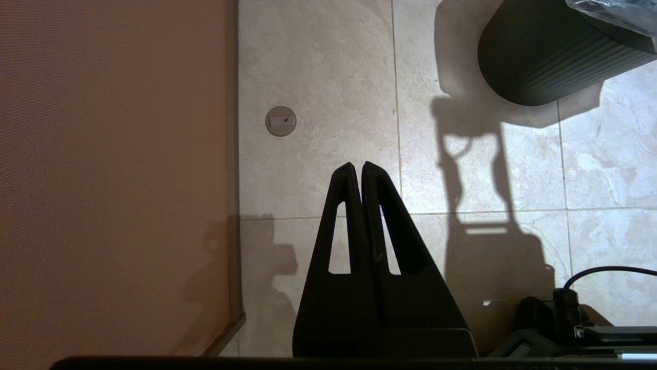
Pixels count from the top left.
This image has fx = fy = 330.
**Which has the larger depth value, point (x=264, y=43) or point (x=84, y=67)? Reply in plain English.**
Between point (x=264, y=43) and point (x=84, y=67), the more distant from the lens is point (x=264, y=43).

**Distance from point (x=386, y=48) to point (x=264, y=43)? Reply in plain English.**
Straight-line distance, point (x=264, y=43) to point (x=386, y=48): 23.5 centimeters.

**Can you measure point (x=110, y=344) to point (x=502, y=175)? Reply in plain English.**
The distance separating point (x=110, y=344) and point (x=502, y=175) is roughly 63.1 centimeters.

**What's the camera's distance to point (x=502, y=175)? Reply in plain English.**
From the lens, point (x=502, y=175) is about 61.4 centimeters away.

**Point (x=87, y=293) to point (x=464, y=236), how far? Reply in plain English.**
The distance of point (x=87, y=293) from point (x=464, y=236) is about 56.2 centimeters.

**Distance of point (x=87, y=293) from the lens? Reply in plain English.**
Measured from the camera, point (x=87, y=293) is 27.0 centimeters away.

